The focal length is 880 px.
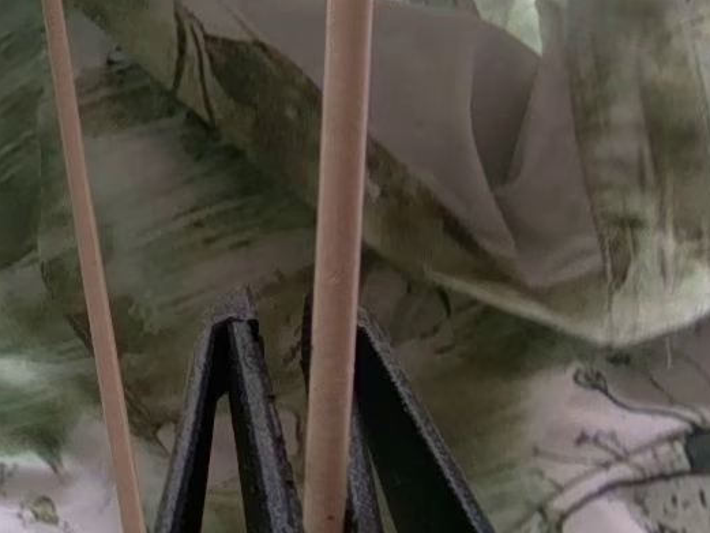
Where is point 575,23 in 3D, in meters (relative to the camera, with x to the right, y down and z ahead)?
(0.058, -0.065, 0.254)

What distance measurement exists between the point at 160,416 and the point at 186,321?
29mm

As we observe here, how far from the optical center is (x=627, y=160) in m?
0.246

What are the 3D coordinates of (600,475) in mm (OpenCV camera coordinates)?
(58, 51, 218)

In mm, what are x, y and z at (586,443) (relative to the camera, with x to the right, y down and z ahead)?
(57, 44, 225)

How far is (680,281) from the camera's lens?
23.4 cm

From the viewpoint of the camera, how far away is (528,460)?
22.4cm

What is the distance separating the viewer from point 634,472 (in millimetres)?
219

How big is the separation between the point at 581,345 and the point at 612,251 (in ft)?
0.088

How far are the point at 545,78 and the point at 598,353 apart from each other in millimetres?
77

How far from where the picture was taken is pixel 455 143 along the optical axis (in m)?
0.242

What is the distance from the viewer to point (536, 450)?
226mm

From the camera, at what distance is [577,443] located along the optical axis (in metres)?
0.226

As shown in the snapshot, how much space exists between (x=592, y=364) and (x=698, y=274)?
1.38 inches

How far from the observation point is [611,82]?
249 millimetres

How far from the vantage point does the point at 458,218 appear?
0.245m
